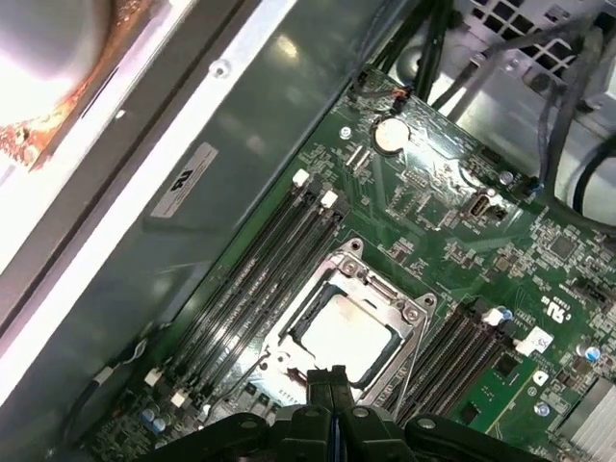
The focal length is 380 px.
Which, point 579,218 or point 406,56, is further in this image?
point 406,56

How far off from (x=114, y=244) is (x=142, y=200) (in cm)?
1.3

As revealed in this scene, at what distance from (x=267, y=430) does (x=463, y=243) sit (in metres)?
0.17

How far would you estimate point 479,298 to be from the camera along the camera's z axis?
0.21m

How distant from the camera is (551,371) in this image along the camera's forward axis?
0.746 ft

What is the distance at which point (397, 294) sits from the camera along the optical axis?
0.23 meters

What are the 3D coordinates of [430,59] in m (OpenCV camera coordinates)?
(0.079, -0.112, 0.241)

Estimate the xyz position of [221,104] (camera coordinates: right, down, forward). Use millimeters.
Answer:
(-20, -31, 90)

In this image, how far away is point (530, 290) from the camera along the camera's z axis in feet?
0.75

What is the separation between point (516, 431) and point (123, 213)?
0.25 m

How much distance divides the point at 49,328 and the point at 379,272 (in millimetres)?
178

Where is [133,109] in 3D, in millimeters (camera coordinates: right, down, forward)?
(-40, -29, 88)

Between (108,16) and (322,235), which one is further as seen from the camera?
(108,16)

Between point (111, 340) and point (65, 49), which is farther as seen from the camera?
point (65, 49)

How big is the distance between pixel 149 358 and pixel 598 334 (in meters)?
0.28

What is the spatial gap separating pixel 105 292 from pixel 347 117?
0.553 feet

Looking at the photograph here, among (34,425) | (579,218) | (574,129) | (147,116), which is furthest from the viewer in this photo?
(574,129)

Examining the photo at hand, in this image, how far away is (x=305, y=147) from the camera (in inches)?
9.34

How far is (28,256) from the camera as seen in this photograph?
0.09m

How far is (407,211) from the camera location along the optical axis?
0.23 m

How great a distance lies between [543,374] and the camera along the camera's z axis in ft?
0.74

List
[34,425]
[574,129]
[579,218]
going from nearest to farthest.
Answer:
[34,425], [579,218], [574,129]

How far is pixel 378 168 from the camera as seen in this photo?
9.22 inches
